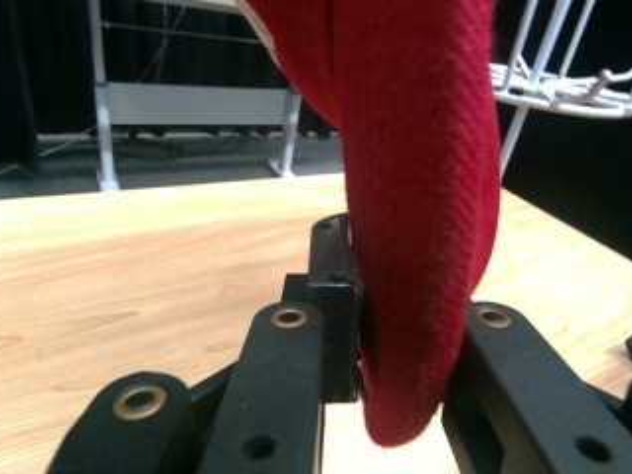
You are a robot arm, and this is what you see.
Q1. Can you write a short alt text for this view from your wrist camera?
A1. A piece of red fabric hangs between dark gripper fingers above a light wooden tabletop.

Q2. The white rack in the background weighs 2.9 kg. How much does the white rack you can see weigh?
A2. 2.9 kg

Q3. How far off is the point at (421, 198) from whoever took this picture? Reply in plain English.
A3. Looking through the camera, the point at (421, 198) is about 6.1 centimeters away.

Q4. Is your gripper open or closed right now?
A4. Partly open

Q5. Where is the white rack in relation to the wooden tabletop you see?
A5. The white rack stands behind the wooden tabletop, on the right.

